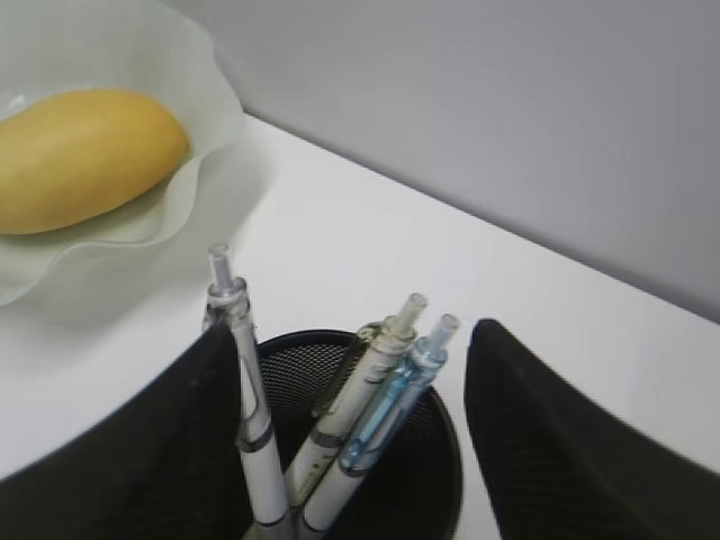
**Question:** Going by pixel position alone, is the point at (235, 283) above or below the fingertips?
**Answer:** Above.

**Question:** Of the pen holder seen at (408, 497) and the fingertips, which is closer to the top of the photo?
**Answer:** The fingertips.

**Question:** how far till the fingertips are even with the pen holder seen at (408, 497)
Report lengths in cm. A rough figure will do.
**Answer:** 4 cm.

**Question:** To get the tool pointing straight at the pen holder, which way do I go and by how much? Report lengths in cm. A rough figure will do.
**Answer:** 2 cm right / 8 cm down.

